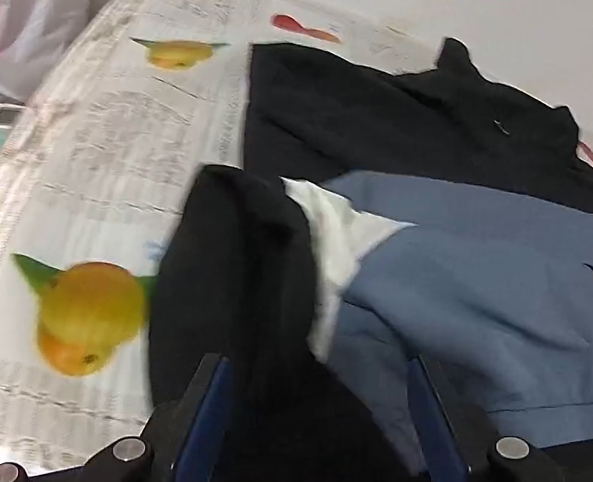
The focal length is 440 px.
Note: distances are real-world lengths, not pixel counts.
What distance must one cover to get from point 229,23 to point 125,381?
351 mm

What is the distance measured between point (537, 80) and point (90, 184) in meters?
0.628

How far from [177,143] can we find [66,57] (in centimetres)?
14.2

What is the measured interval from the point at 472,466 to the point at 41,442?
166 mm

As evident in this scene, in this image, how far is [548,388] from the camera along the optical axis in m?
0.207

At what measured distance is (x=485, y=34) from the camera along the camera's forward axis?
52.3 cm

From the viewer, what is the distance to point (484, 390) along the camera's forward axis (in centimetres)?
19.8

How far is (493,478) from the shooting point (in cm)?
6.6

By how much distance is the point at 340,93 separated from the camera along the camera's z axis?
1.142 feet

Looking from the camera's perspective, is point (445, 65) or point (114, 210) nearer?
point (114, 210)

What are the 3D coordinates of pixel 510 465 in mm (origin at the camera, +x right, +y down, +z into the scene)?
(38, 40, 65)

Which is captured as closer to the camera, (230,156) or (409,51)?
(230,156)

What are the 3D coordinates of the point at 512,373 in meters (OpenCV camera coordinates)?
(0.109, 0.067, 0.197)

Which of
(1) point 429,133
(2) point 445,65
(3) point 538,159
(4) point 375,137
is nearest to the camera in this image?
(4) point 375,137

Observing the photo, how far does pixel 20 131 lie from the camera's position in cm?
24.5

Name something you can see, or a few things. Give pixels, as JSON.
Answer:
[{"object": "jacket", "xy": [507, 284]}]

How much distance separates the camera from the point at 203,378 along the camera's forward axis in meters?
0.097

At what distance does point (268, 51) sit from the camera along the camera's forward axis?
33.6cm
